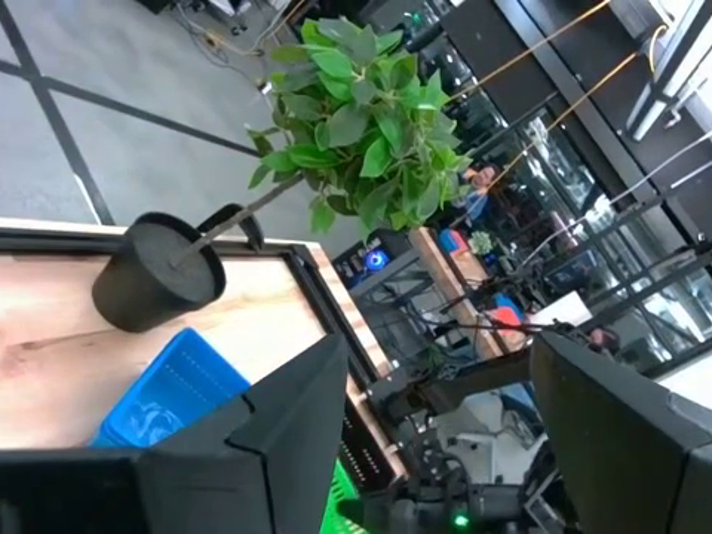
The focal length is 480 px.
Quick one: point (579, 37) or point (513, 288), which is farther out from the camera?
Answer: Point (579, 37).
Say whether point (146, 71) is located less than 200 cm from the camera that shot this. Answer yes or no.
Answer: No.
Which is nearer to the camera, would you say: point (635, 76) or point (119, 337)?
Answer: Point (119, 337).
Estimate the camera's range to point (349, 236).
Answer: 386 cm.
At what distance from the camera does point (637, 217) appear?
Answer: 434 cm.
